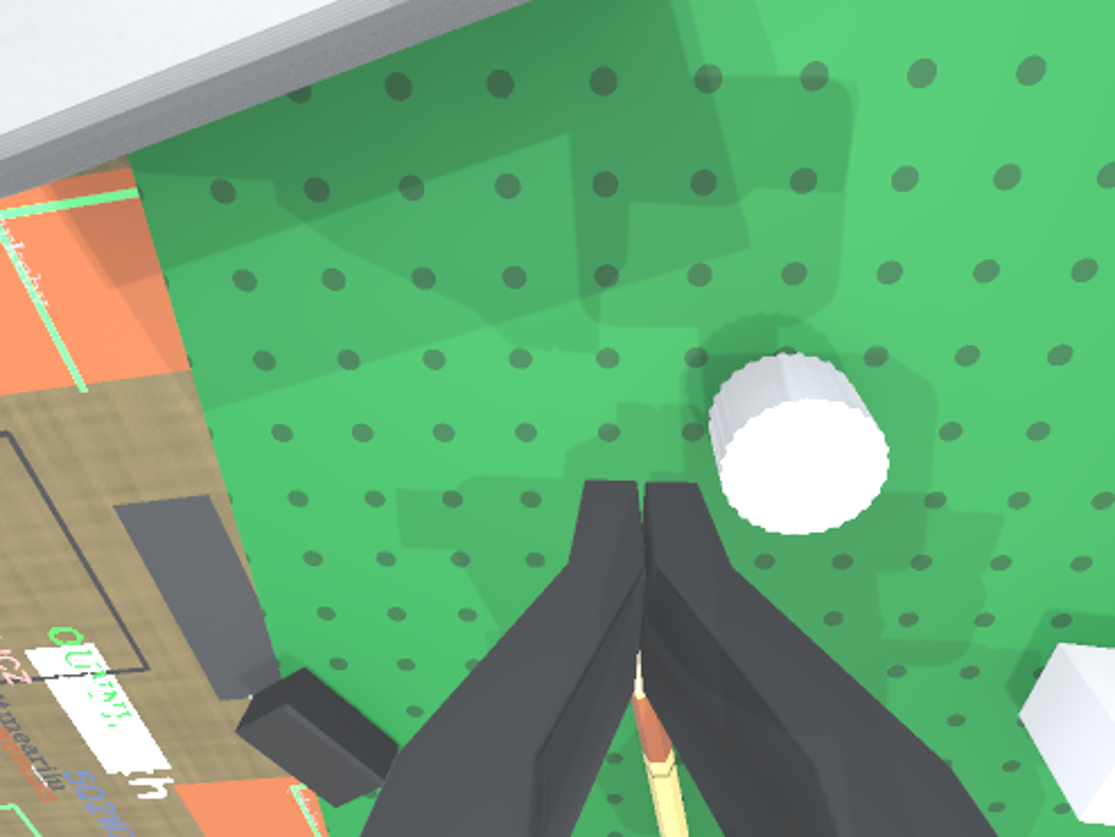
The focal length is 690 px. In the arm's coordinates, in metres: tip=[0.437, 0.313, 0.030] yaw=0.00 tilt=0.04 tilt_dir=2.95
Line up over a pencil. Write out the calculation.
Pencil: at (662, 777)
Spot straight below the gripper: (629, 393)
Error right in the picture ≈ 0.016 m
Error up in the picture ≈ -0.113 m
Picture right, in the arm's axes = (cos(yaw), sin(yaw)) = (cos(0.00), sin(0.00)) = (1.000, 0.000)
Picture up, in the arm's axes = (-sin(yaw), cos(yaw)) = (0.000, 1.000)
Move = error right · picture right + error up · picture up = 0.016 · (1.000, 0.000) + (-0.113) · (0.000, 1.000) = (0.016, -0.113) m
Target = tip + move = (0.437, 0.313) + (0.016, -0.113) = (0.453, 0.200) m
Length of the move = √(0.016² + (-0.113)²) = 0.114 m
Lined up to begin with (within 0.02 m)? 0.114 ≥ 0.02, so no
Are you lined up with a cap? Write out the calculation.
Cap: at (795, 445)
Spot straight below the gripper: (629, 393)
Error right in the picture ≈ 0.031 m
Error up in the picture ≈ 0.001 m
Picture right, in the arm's axes = (cos(yaw), sin(yaw)) = (cos(0.00), sin(0.00)) = (1.000, 0.000)
Picture up, in the arm's axes = (-sin(yaw), cos(yaw)) = (0.000, 1.000)
Move = error right · picture right + error up · picture up = 0.031 · (1.000, 0.000) + 0.001 · (0.000, 1.000) = (0.031, 0.001) m
Target = tip + move = (0.437, 0.313) + (0.031, 0.001) = (0.468, 0.314) m
Length of the move = √(0.031² + 0.001²) = 0.031 m
Lined up (within 0.02 m)? 0.031 ≥ 0.02, so no
